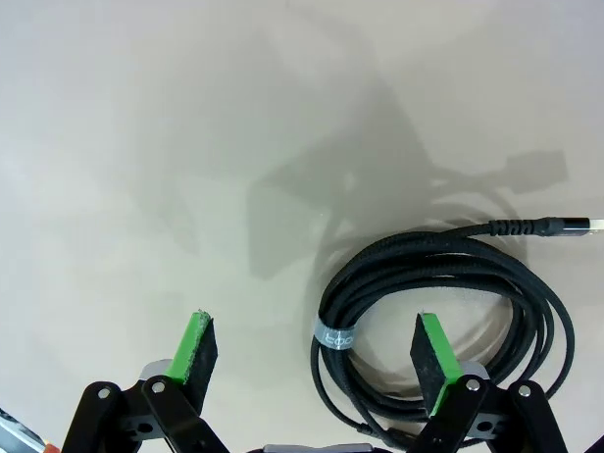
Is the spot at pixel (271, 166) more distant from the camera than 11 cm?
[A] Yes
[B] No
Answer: A
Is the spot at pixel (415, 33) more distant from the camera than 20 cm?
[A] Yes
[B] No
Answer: B
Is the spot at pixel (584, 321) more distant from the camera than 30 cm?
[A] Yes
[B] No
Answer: B
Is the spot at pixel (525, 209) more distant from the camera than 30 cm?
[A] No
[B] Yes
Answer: A
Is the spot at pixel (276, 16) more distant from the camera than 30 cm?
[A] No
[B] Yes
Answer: A
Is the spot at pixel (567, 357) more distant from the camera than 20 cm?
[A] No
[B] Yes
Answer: A
